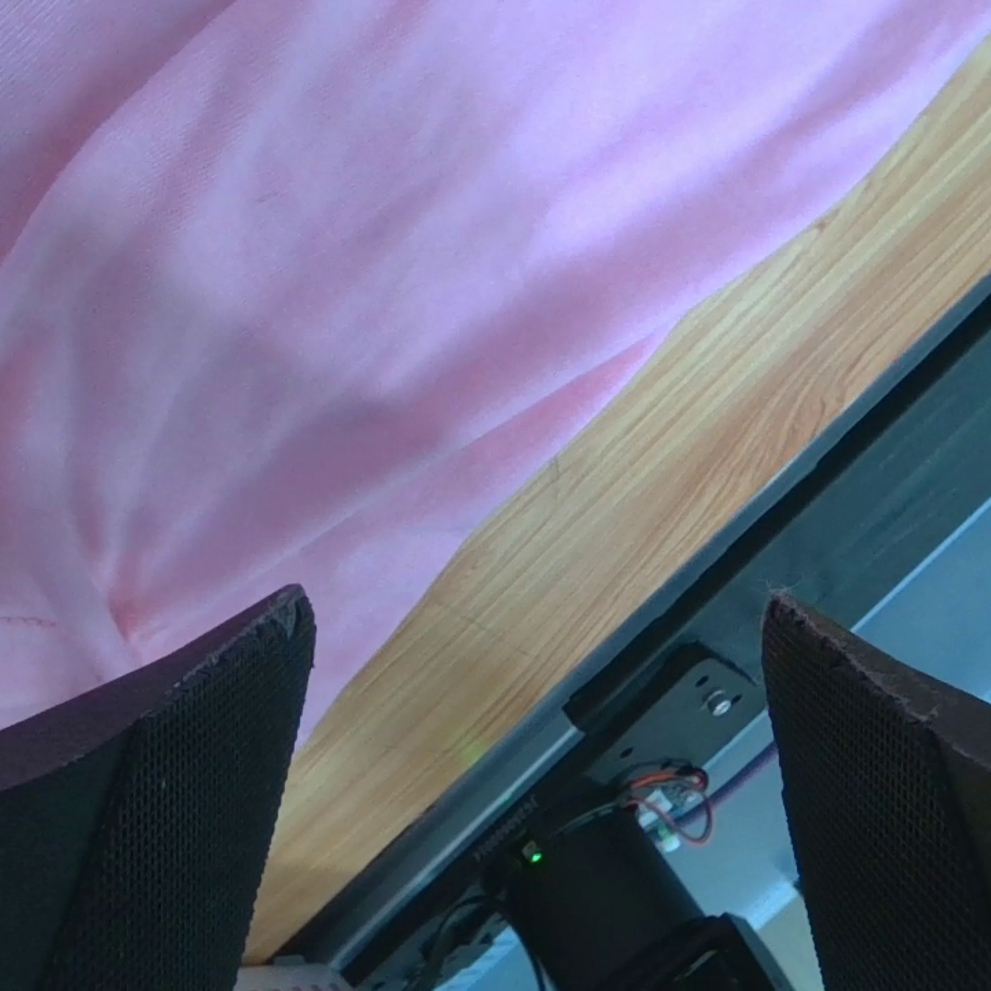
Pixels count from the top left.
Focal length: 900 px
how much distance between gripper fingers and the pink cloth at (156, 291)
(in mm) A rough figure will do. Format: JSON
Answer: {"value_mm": 80}
